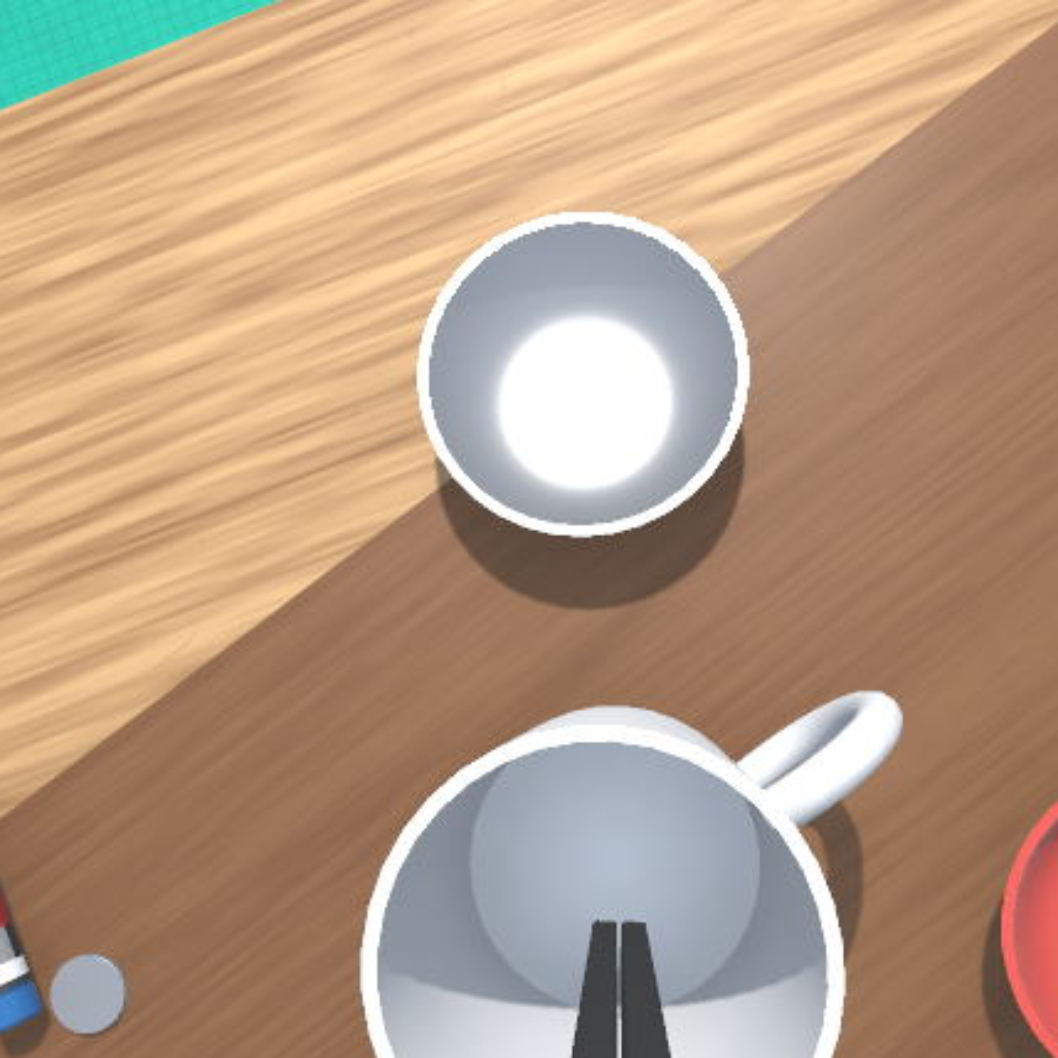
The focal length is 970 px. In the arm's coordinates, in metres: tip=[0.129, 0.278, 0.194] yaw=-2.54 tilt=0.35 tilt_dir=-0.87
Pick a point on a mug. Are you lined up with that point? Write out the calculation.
Mug: at (617, 852)
Going straight down, the gripper lands at: (626, 834)
Offset right in the image ≈ -0.002 m
Offset up in the image ≈ -0.005 m
Image right, in the arm's axes = (cos(yaw), sin(yaw)) = (cos(-2.54), sin(-2.54)) = (-0.824, -0.566)
Image up, in the arm's axes = (-sin(yaw), cos(yaw)) = (0.566, -0.824)
Move = offset right * image right + offset up * image up = -0.002 * (-0.824, -0.566) + (-0.005) * (0.566, -0.824) = (-0.001, 0.005) m
New position = tip + move = (0.129, 0.278) + (-0.001, 0.005) = (0.128, 0.283) m
Length of the move = sqrt((-0.001)^2 + 0.005^2) = 0.005 m
Lined up (within 0.02 m)? 0.005 < 0.02, so yes
